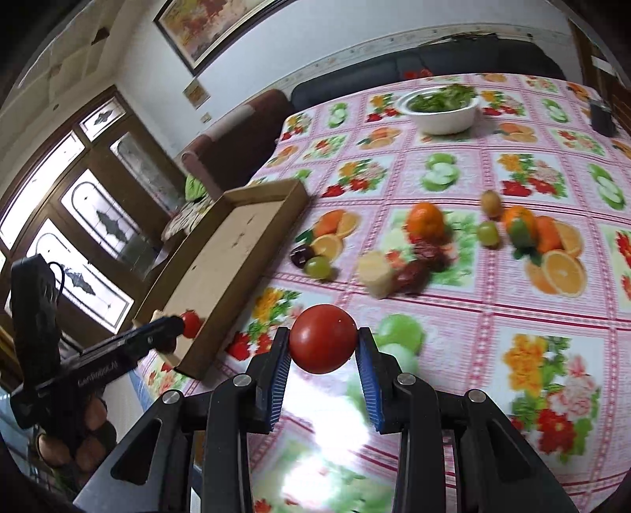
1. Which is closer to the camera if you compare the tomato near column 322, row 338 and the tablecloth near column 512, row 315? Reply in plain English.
That's the tomato.
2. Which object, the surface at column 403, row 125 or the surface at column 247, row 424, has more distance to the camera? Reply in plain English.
the surface at column 403, row 125
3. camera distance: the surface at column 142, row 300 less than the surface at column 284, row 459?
no
